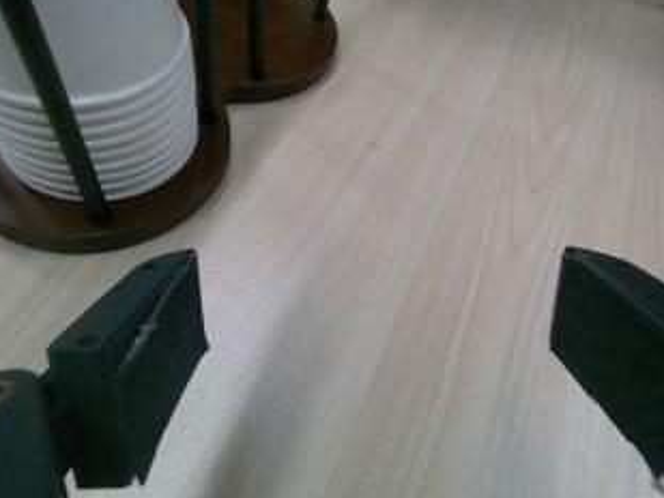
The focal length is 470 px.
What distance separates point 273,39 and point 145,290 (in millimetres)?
197

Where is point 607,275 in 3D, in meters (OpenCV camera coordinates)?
(0.049, 0.005, 0.083)

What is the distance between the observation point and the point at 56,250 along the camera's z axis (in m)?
0.17

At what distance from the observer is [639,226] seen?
22.5 centimetres

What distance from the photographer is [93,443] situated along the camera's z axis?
0.07 m

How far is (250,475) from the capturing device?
139 mm

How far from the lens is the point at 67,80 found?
5.05 inches

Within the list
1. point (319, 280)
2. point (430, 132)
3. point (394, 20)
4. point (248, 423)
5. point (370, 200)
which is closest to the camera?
point (248, 423)

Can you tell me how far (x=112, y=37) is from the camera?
126 mm

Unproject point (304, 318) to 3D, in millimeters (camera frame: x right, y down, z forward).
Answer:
(-10, 25, 169)

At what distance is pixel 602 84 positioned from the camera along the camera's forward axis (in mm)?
287

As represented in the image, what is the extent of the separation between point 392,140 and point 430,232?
0.06 meters

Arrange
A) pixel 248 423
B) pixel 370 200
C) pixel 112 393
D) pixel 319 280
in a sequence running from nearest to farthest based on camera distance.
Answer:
1. pixel 112 393
2. pixel 248 423
3. pixel 319 280
4. pixel 370 200

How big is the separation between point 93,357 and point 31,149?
11.6 centimetres

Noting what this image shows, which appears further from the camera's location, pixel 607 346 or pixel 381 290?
pixel 381 290

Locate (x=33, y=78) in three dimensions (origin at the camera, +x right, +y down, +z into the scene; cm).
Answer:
(-7.0, -4.0, 10.8)

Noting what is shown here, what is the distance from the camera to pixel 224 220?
0.612 feet

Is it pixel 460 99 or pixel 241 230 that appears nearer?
pixel 241 230

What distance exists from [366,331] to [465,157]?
0.359 ft

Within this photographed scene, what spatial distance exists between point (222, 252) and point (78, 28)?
0.09 m

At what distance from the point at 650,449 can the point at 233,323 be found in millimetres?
125

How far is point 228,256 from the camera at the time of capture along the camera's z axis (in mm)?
178

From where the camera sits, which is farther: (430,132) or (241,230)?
(430,132)
